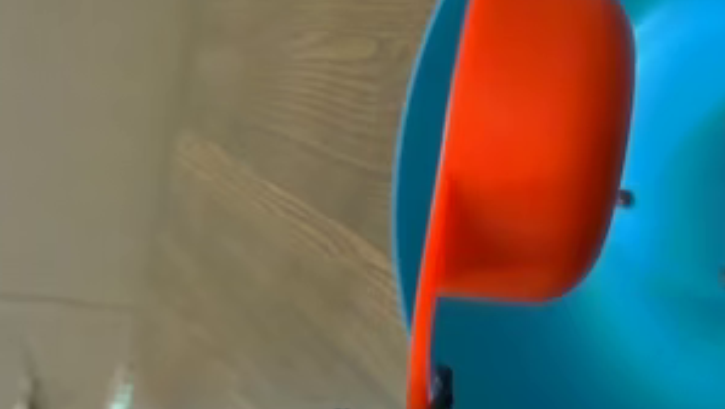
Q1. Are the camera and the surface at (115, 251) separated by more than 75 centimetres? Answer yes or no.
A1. Yes.

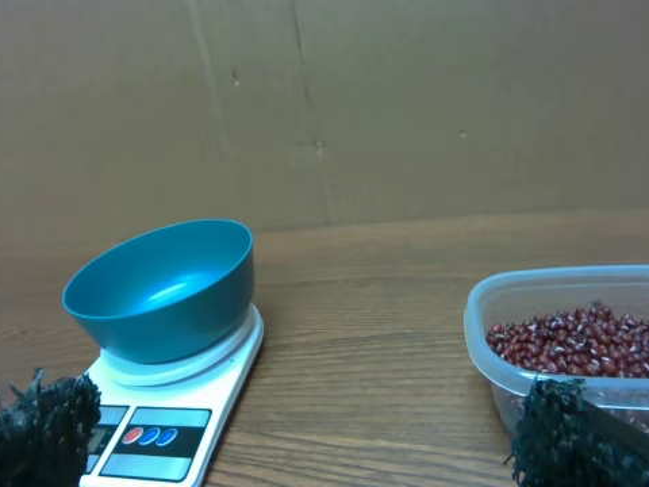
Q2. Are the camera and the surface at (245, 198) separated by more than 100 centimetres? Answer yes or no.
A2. No.

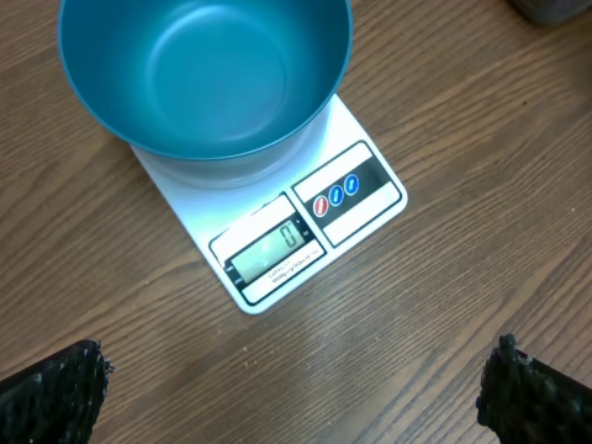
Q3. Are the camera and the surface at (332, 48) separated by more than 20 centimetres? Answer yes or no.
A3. Yes.

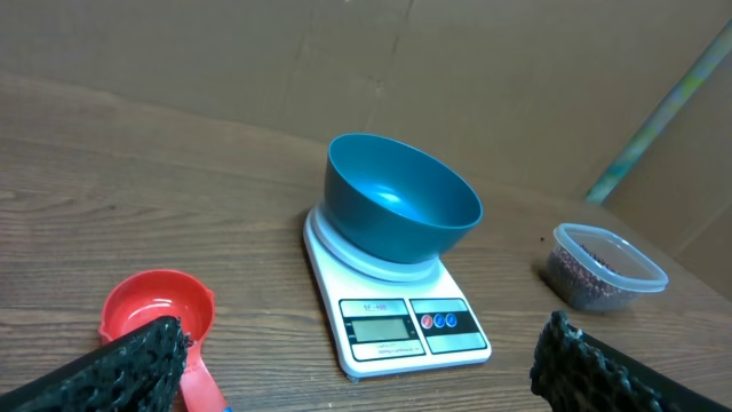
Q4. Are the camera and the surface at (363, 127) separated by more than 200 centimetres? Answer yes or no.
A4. No.

